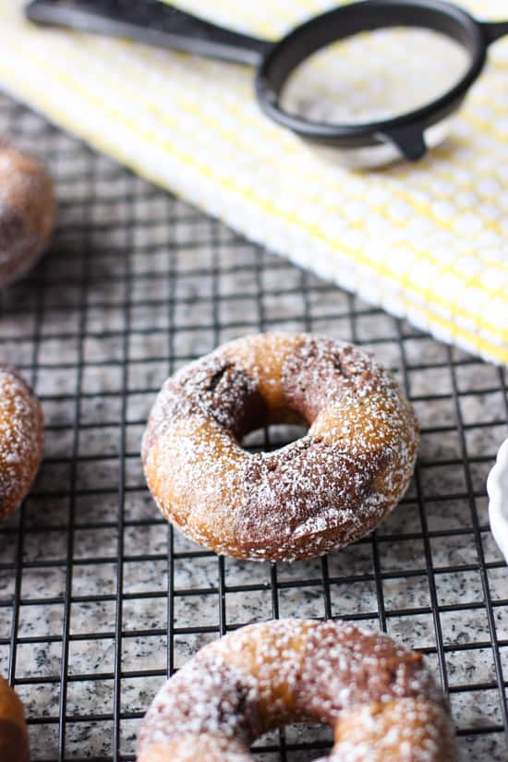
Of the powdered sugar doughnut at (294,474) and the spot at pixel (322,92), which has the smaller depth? Looks like the powdered sugar doughnut at (294,474).
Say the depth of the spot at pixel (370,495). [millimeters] It's 397mm away.
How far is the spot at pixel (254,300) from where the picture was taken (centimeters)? Maybe 49.8cm.
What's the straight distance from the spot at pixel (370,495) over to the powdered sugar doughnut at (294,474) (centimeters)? Approximately 2.2cm.
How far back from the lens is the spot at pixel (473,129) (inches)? Its depth is about 19.7in.
